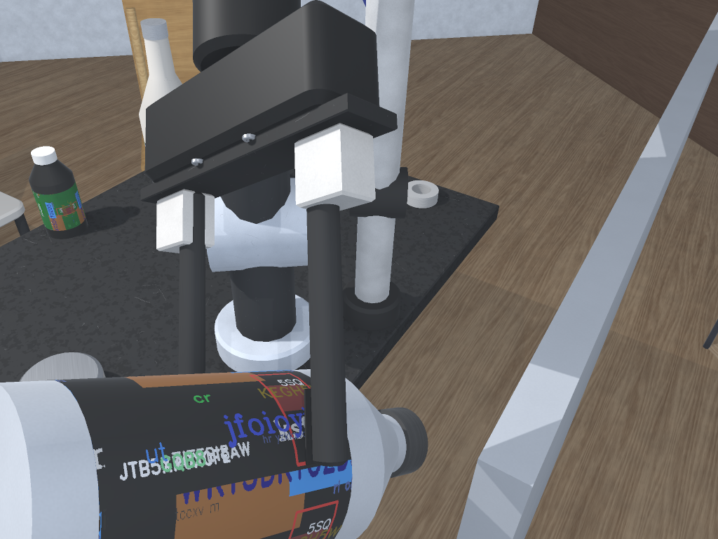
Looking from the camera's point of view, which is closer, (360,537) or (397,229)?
(397,229)

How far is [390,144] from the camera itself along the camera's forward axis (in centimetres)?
60.7

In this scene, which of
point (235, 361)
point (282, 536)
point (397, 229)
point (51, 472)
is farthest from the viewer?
point (397, 229)

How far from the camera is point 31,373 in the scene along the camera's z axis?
0.635 m

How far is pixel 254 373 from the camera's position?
0.714ft

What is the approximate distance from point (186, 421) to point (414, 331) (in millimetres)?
1814

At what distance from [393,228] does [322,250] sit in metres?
0.493

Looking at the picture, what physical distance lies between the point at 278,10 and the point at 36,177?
72.5 cm

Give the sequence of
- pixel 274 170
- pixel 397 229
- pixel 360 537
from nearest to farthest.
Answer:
pixel 274 170 < pixel 397 229 < pixel 360 537

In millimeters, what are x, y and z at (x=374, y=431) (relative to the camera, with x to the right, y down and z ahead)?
(6, 59, 221)

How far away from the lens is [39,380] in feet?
2.063

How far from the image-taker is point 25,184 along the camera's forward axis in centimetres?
259.1

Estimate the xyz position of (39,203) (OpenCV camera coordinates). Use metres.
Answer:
(-0.449, -0.092, 0.847)

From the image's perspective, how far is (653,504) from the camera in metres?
1.509

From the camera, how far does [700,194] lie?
2.721 m

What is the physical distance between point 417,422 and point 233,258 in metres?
0.364

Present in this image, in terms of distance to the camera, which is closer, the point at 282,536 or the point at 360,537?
the point at 282,536

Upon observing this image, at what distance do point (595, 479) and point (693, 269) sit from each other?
1111mm

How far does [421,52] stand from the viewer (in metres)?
4.065

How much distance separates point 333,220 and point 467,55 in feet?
13.736

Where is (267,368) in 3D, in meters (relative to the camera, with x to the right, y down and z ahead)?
(-0.102, 0.110, 0.674)

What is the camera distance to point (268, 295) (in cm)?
64.2

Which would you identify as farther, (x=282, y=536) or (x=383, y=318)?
(x=383, y=318)
